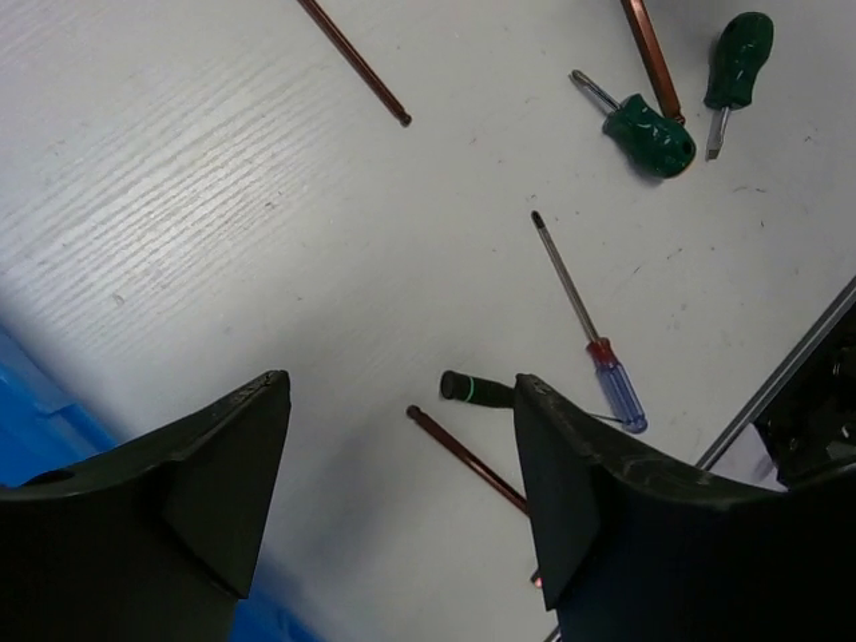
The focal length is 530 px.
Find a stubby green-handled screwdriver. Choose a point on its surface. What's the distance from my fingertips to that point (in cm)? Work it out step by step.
Where the fingertips would meet: pixel (399, 385), depth ~ 14.9 cm
Stubby green-handled screwdriver: pixel (744, 47), depth ~ 35.6 cm
Ahead = object depth - fingertip depth = 35.6 - 14.9 = 20.7 cm
Right of the fingertips ~ 22.9 cm
Down from the fingertips ~ -20.8 cm
Total distance = sqrt(ahead**2 + right**2 + down**2) = sqrt(20.7**2 + 22.9**2 + (-20.8)**2) = 37.2 cm
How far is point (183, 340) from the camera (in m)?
0.274
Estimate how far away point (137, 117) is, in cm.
25.8
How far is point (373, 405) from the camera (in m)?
0.312
